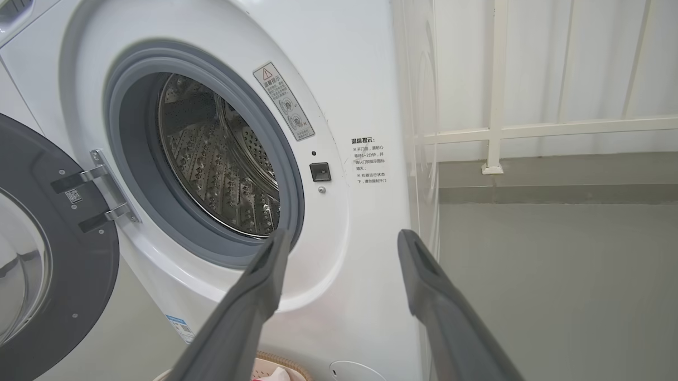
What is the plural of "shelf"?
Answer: The plural of "shelf" is "shelves".
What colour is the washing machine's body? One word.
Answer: White
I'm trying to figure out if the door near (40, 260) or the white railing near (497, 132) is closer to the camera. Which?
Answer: The door.
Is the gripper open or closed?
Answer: The gripper is open.
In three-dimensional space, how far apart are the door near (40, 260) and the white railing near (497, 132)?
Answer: 111.4 cm.
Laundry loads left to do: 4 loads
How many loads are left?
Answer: There are 4 loads left to do.
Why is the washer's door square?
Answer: The washer's door is actually round, not square.
